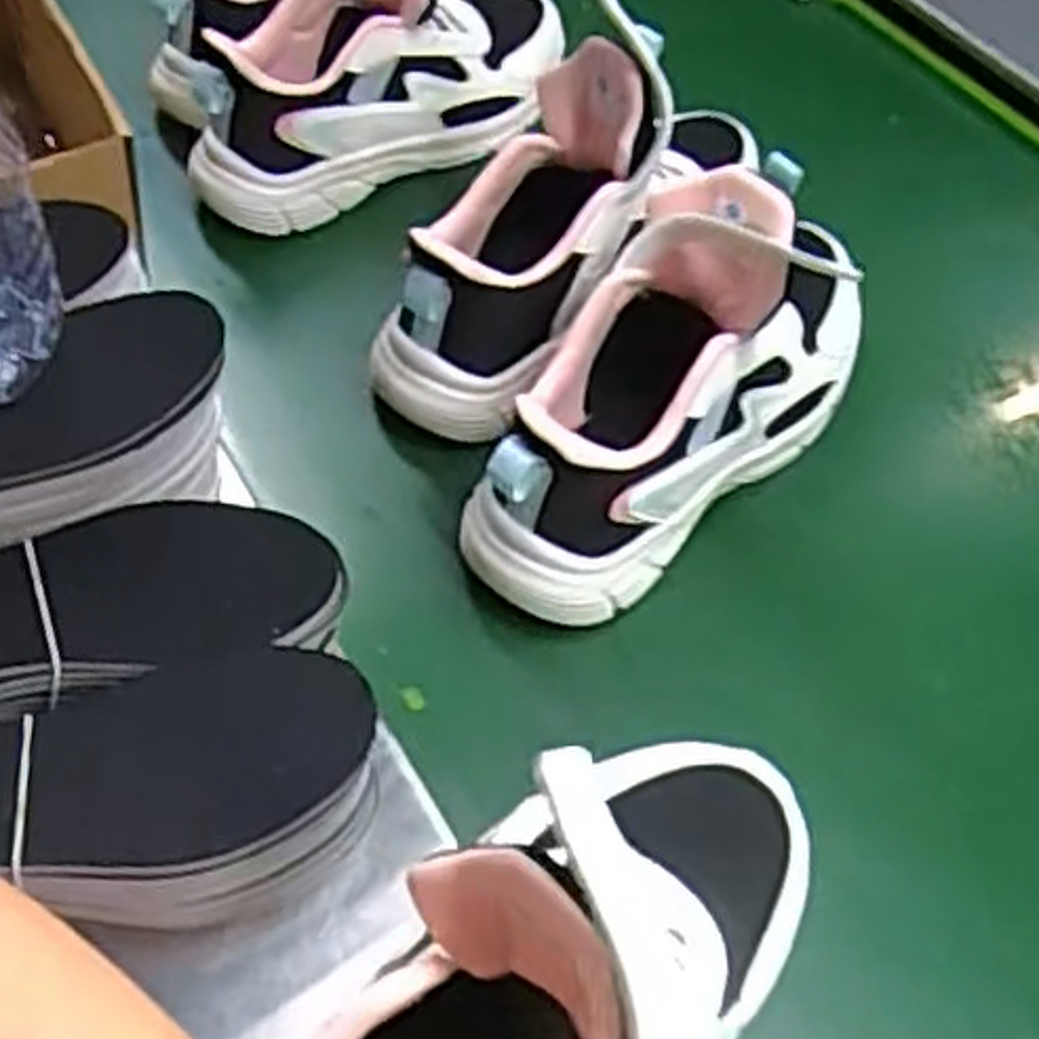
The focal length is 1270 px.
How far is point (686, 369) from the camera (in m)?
0.539
